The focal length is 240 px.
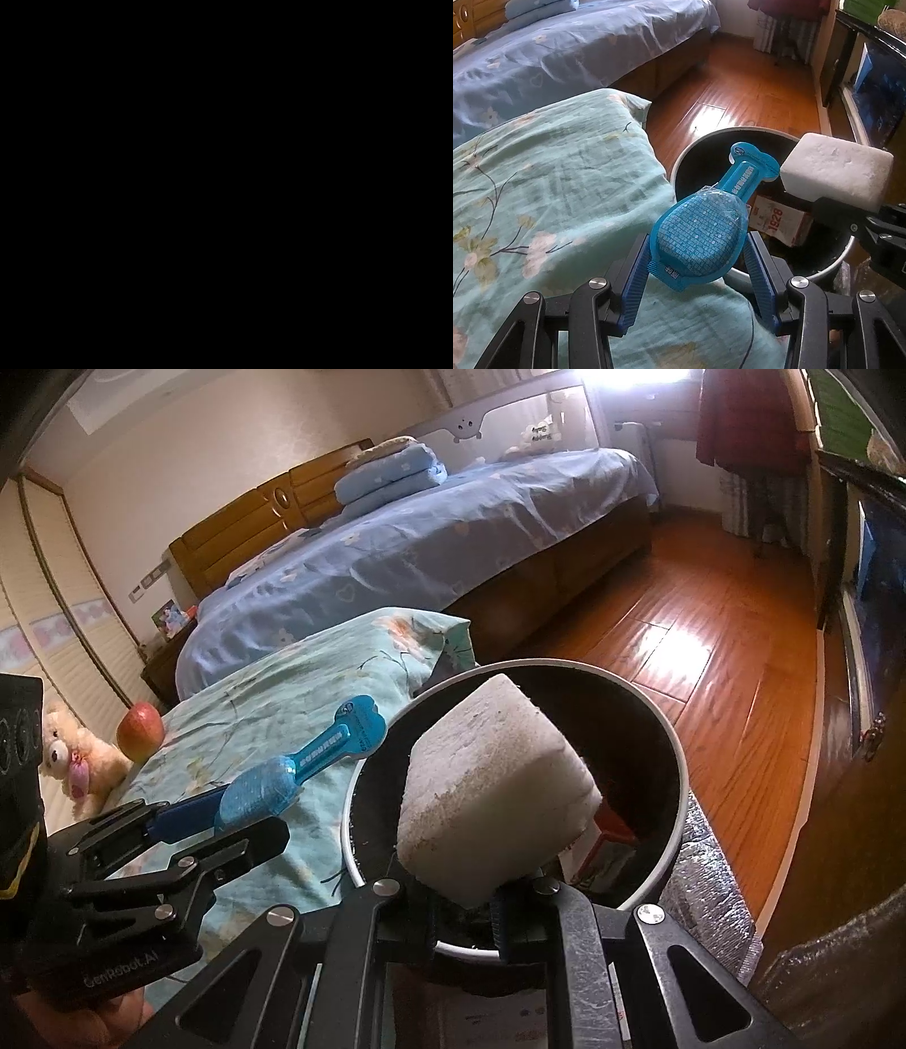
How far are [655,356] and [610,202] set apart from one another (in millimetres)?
119

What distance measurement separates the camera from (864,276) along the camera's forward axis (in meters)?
0.373

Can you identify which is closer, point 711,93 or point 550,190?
point 550,190

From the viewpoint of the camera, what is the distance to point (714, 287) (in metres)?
0.137

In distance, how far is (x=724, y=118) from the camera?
1.093 metres

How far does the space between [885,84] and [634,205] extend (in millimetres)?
745

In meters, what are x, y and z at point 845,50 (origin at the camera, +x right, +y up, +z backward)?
(0.707, 0.578, -0.713)

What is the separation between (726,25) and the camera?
1.974 metres

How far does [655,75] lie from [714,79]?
0.546 metres

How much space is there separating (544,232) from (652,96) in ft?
3.236

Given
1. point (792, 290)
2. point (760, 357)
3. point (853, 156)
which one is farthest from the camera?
point (853, 156)

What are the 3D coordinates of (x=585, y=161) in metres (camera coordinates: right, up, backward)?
(-0.091, 0.021, -0.216)

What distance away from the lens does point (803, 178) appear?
144 millimetres

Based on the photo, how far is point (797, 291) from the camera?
0.221ft

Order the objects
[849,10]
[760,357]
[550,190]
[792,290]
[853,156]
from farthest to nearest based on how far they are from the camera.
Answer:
[849,10]
[550,190]
[853,156]
[760,357]
[792,290]

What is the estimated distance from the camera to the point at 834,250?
198mm

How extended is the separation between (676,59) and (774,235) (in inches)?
43.31

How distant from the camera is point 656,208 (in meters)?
0.170

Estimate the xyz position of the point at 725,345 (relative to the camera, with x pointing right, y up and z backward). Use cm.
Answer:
(2.5, -9.4, -11.3)

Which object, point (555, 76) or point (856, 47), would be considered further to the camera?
point (856, 47)

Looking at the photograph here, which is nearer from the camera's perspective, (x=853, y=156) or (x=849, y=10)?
(x=853, y=156)

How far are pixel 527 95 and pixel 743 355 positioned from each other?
58.0 cm

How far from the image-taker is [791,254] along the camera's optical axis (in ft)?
0.863
